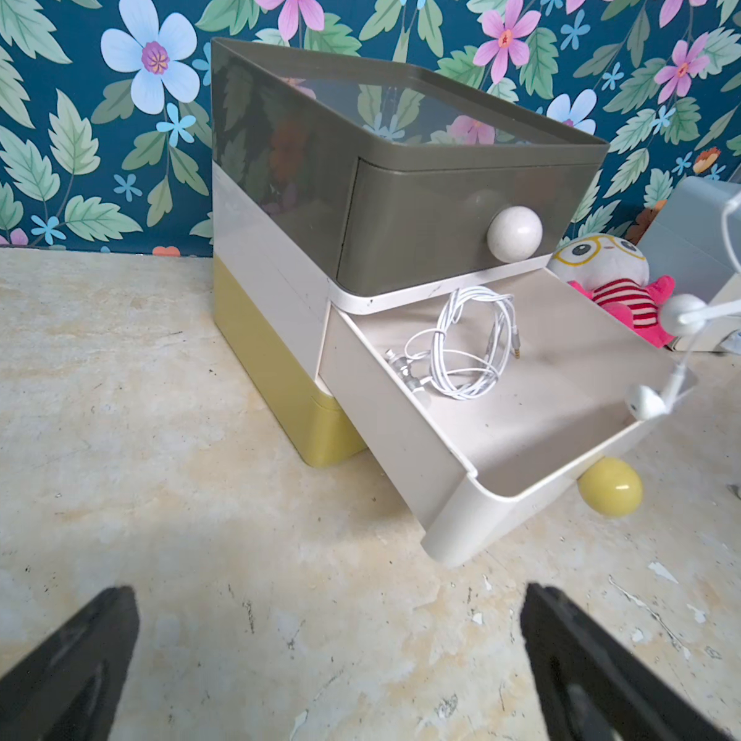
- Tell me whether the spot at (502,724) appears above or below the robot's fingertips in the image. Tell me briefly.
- The spot at (502,724) appears below the robot's fingertips in the image.
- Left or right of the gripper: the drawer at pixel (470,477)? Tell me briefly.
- Looks like right.
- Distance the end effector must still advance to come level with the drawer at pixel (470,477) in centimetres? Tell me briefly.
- 7.0 centimetres or so.
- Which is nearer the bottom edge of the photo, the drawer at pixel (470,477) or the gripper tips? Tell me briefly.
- The gripper tips are closer to the bottom edge than the drawer at pixel (470,477).
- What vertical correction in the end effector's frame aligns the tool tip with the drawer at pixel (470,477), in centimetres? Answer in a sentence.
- Go 2.3 centimetres down.
